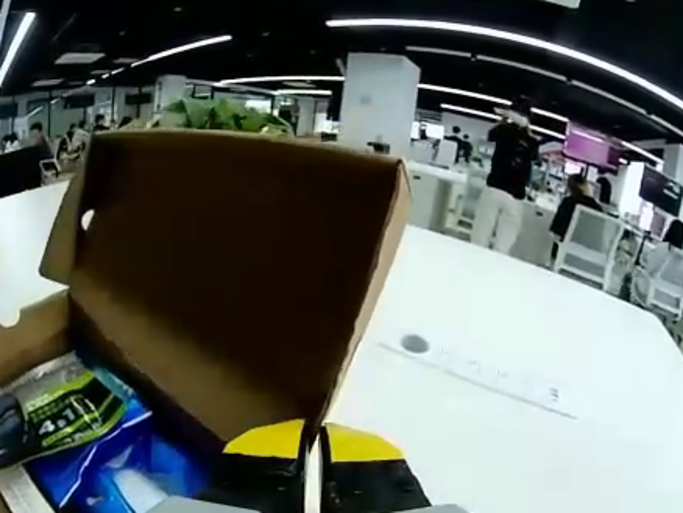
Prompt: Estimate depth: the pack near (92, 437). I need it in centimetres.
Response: 14.0 cm

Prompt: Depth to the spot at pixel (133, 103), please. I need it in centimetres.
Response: 485.7 cm

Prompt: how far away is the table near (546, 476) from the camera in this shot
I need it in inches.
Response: 9.0 in

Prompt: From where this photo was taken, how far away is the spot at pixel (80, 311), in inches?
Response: 9.0 in

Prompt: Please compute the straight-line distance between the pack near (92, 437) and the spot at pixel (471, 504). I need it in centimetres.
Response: 29.6 cm

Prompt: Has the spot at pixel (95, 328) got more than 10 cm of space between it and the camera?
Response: Yep

